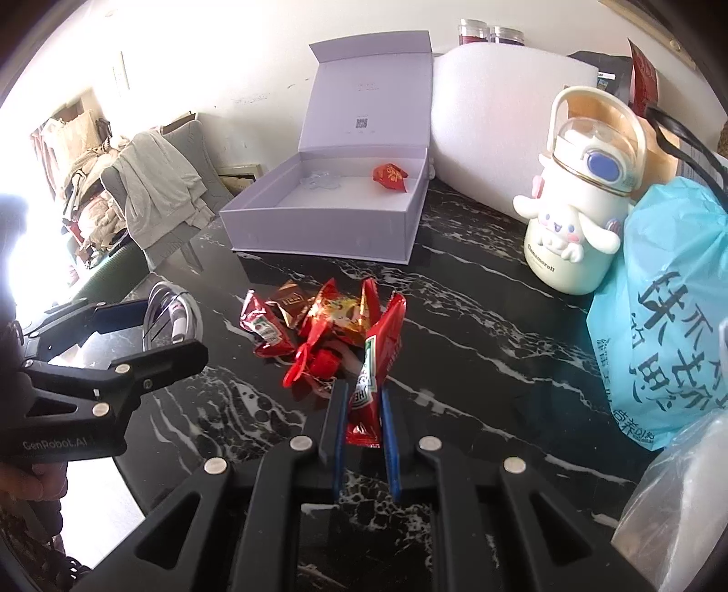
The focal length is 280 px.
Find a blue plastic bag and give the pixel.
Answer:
(674, 319)

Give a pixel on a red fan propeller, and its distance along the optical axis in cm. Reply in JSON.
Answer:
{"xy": [319, 362], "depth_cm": 18.7}

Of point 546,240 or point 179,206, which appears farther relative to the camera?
point 179,206

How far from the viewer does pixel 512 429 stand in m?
0.156

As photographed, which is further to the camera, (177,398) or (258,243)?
(258,243)

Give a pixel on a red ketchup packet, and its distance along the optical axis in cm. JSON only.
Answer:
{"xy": [371, 369], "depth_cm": 11.5}

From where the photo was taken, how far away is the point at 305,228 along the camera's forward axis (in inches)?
10.78

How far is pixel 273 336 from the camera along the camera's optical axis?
21.1 cm

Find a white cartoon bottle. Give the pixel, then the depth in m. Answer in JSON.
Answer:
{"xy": [573, 228], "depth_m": 0.159}

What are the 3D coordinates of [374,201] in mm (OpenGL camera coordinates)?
(17, 157, -363)

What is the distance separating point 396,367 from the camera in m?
0.199

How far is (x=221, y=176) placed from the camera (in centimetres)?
101.8

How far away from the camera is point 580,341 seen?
7.44 inches

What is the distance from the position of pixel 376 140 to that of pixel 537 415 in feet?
1.377

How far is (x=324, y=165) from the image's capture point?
42.8cm

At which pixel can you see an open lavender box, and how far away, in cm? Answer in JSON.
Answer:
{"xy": [319, 230], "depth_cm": 27.1}

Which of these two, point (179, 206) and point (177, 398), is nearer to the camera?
point (177, 398)

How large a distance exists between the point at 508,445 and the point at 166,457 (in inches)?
9.87

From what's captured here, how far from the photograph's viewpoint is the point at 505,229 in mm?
302

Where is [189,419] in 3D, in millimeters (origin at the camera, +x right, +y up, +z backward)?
(-138, -83, -182)

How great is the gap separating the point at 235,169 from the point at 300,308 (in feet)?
3.445

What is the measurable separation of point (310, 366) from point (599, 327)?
236 mm
